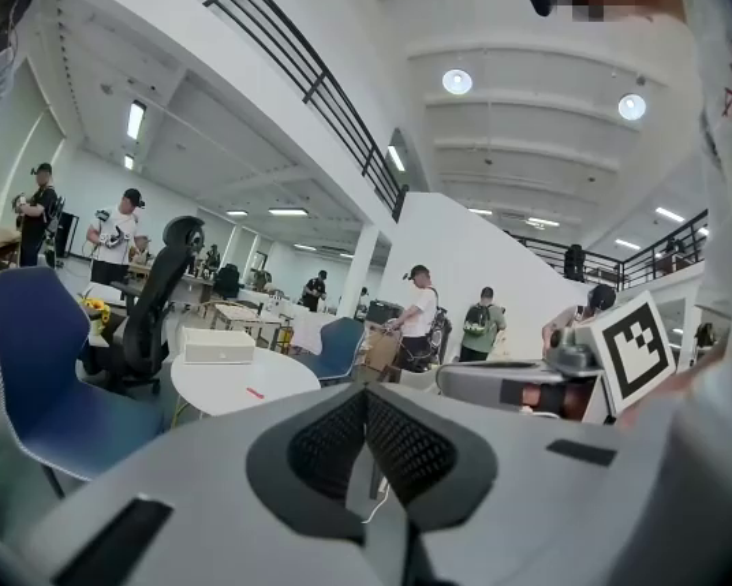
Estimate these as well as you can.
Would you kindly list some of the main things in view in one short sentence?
In view are several people, chairs, tables, a white box, yellow flowers, a black railing and ceiling lights.
how far the tabletop near column 224, row 377 from pixel column 380, row 316
About 2.95 m
Find the real distance, not the image one, between the point near column 253, row 391 and pixel column 456, row 395.
About 0.59 m
Can you estimate how far pixel column 538, row 215 is from pixel column 236, row 123?
About 9.12 m
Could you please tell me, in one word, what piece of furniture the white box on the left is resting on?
Table
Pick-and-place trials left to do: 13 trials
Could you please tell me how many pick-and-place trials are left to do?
13 trials are left.
How far does the tabletop near column 224, row 377 lie from the point of view of this shot?
About 0.54 m
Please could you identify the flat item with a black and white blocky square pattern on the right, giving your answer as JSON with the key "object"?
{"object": "fiducial marker"}
